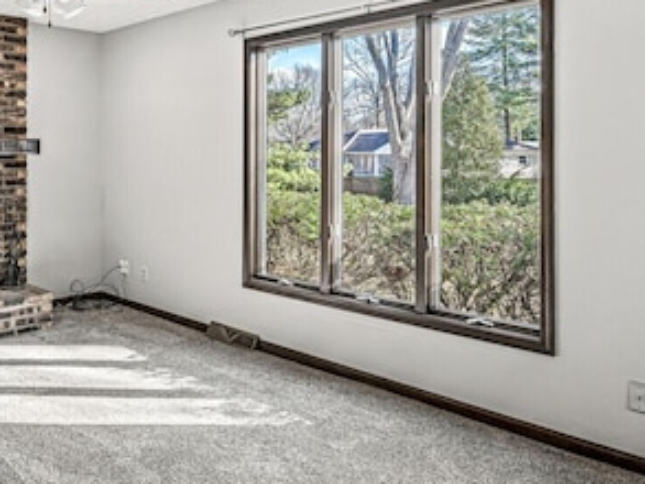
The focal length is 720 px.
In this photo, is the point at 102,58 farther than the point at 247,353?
Yes

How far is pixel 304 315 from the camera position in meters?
4.61

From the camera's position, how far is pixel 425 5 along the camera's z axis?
3842 millimetres

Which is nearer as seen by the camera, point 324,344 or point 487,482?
point 487,482

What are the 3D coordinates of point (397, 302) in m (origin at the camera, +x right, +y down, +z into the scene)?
(0.39, 0.32, 4.24)

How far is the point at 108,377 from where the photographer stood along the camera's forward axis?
4.15 m

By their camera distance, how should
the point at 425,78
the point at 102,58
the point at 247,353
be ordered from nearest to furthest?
the point at 425,78
the point at 247,353
the point at 102,58

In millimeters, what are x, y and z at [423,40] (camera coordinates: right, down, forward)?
(522, -1077, 3893)

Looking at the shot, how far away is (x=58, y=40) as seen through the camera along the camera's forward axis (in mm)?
5572

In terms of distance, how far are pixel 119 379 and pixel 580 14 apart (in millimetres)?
3024

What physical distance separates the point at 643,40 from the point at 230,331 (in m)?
3.06

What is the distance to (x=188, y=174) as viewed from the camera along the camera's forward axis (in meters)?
5.26

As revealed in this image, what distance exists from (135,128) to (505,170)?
10.2 feet

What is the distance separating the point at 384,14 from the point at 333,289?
166cm

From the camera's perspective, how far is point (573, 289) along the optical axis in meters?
3.52

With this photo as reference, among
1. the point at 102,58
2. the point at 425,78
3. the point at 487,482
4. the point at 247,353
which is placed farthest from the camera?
the point at 102,58

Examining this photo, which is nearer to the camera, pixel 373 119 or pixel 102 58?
pixel 373 119

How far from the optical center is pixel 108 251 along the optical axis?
6.07 metres

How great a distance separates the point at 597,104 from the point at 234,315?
2.72 m

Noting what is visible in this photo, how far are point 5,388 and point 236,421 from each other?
134cm

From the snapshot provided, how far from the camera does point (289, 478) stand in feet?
10.1

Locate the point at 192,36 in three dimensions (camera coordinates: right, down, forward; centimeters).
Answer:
(-96, -152, 511)

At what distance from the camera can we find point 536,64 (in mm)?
3576
